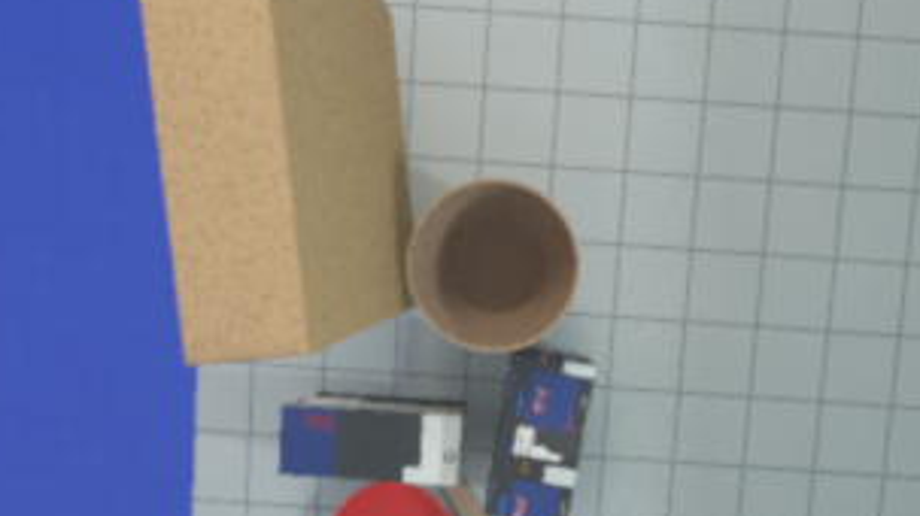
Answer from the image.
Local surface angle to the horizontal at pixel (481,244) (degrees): 1
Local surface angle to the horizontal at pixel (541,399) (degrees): 0
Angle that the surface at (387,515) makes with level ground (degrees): 0
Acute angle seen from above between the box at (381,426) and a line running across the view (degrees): 3
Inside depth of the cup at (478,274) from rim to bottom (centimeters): 7.9
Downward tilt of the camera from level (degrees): 86
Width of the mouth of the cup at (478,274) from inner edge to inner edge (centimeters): 7.4
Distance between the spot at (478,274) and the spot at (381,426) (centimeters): 9.8
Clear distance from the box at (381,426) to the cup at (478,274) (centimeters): 4.0
